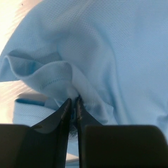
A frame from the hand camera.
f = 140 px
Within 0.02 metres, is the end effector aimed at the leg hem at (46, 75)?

Nope

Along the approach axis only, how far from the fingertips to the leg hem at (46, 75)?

1 inch.

